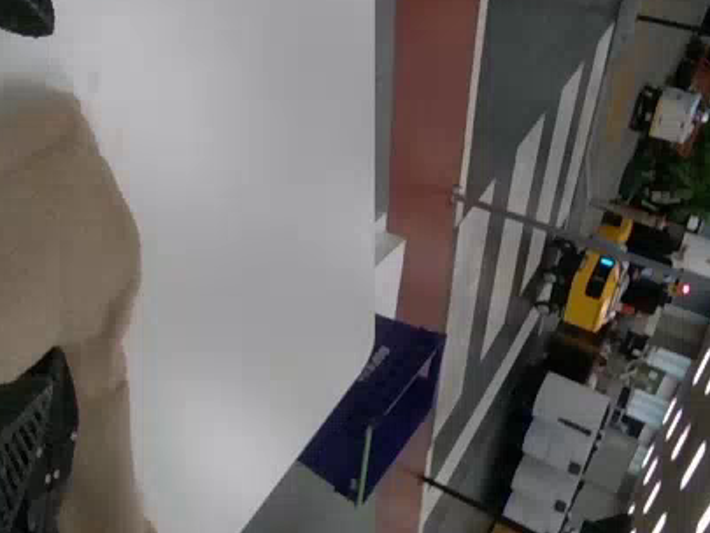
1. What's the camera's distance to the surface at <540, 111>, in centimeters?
The surface at <540, 111> has a depth from the camera of 489.9 centimeters.
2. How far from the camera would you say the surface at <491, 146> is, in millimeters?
The distance from the camera to the surface at <491, 146> is 4168 millimeters.
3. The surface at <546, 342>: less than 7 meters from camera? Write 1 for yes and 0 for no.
0
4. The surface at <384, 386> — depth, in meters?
Looking through the camera, the surface at <384, 386> is about 2.302 meters away.
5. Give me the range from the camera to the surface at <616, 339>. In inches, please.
Looking through the camera, the surface at <616, 339> is about 364.3 inches away.
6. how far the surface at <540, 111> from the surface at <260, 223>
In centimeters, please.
The surface at <540, 111> and the surface at <260, 223> are 466.5 centimeters apart.
